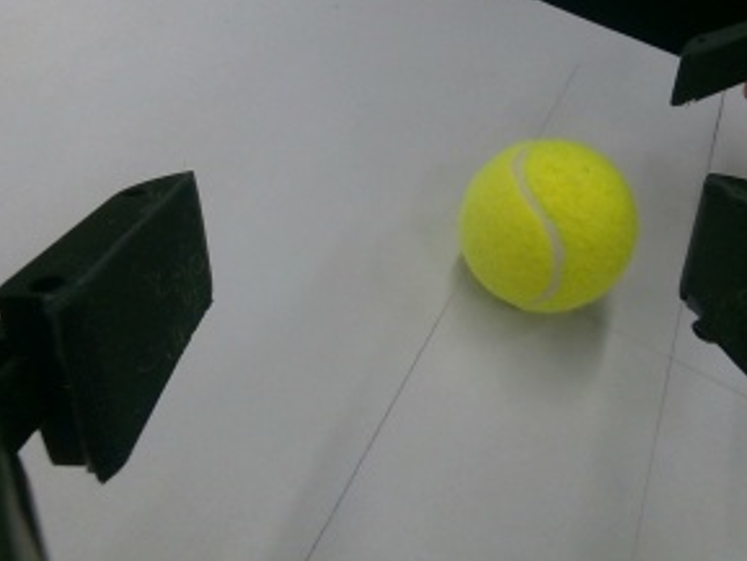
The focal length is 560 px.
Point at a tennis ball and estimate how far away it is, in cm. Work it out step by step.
Position in the image: (549, 221)
Opposite edges: (461, 226), (637, 226)
Size in the image = 637 - 461 = 176 px
Physical size ≈ 6.2 cm
Depth = focal length * physical size / size in the image = 560 * 6.2 / 176 = 19.7 cm
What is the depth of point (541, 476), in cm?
19.2
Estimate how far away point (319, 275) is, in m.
0.23
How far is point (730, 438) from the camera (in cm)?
21.5
